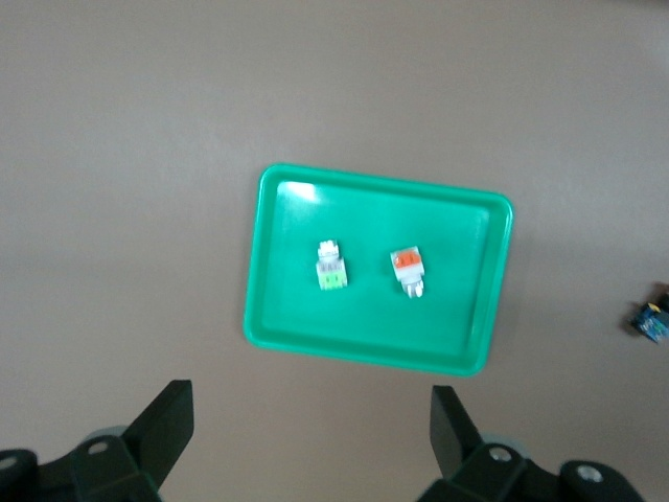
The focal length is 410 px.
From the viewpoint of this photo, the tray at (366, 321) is 57.8 cm away.
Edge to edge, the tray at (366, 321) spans 33.7 cm.
